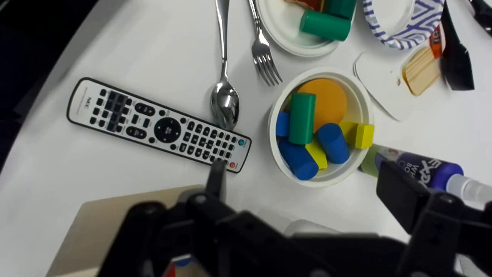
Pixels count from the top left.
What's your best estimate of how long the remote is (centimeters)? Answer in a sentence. I'd put the remote at 20.6 centimeters.
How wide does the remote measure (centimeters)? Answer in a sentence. I'd put it at 5.0 centimeters.
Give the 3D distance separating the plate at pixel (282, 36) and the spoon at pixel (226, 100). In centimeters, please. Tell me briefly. 11.5 centimeters or so.
